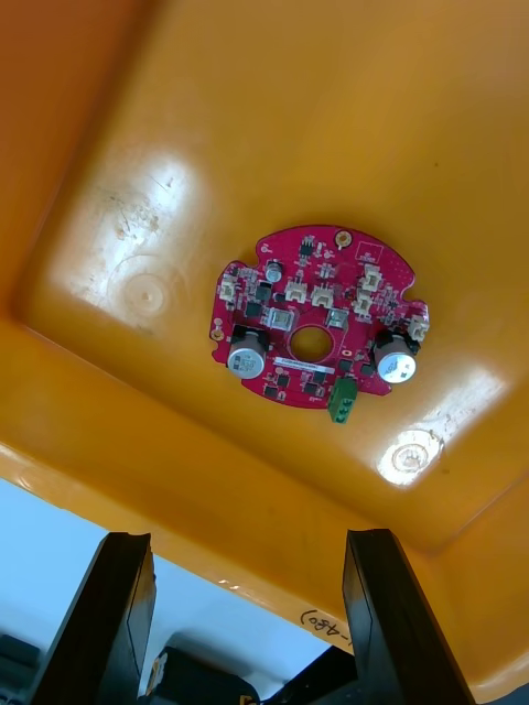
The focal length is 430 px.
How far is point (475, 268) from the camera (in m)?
0.185
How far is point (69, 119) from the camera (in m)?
0.163
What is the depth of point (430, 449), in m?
0.223
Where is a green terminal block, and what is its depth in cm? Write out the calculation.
Location: (342, 398)
Opposite edges: (333, 421), (349, 378)
Size in the image = √((349 - 333)² + (421 - 378)²) = 46 px
Real size ≈ 2.1 cm
Distance from the camera = focal length · real size / size in the image = 430 · 2.1 / 46 = 19.6 cm
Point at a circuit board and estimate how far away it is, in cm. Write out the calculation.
Location: (353, 288)
Opposite edges: (215, 301), (424, 332)
Size in the image = √((424 - 215)² + (332 - 301)²) = 211 px
Real size ≈ 8.9 cm
Distance from the camera = focal length · real size / size in the image = 430 · 8.9 / 211 = 18.1 cm
